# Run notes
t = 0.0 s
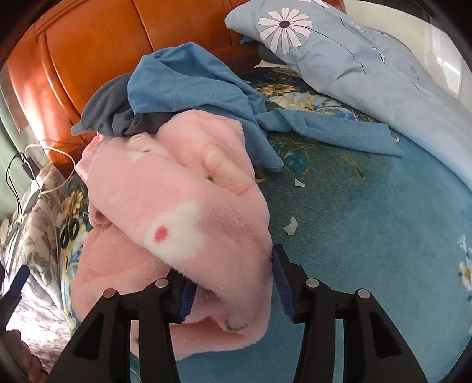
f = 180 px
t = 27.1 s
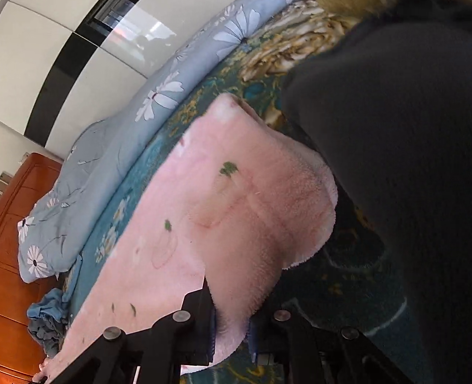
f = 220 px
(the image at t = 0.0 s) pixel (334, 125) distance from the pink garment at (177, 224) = 29 centimetres
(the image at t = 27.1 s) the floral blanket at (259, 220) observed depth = 10 centimetres
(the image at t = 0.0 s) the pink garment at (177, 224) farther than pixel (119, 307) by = 3 centimetres
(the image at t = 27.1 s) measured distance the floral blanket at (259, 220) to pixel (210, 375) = 14 centimetres
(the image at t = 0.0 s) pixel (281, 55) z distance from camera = 32 centimetres
